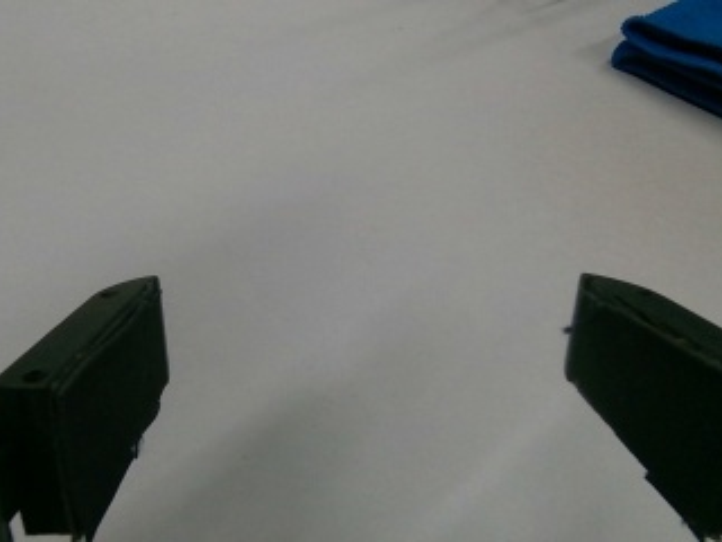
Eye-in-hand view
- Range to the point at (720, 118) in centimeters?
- approx. 26.9 cm
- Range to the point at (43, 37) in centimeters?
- approx. 25.4 cm
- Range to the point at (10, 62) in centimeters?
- approx. 23.6 cm
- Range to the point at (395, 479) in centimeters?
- approx. 13.7 cm
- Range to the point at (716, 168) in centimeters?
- approx. 24.1 cm
